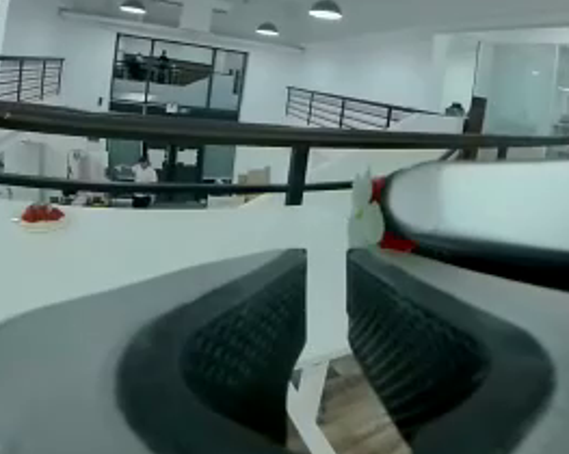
Question: Where along the depth axis is pixel column 496, row 245, counting from the camera? Reply in plain English.
Answer: That's 89 mm.

Question: What is the distance between the camera and pixel column 438, row 176? Reply in plain English.
Answer: The camera is 98 mm from pixel column 438, row 176.

Question: Locate a plate and estimate the distance from the camera (mm).
Answer: column 42, row 225, 786 mm

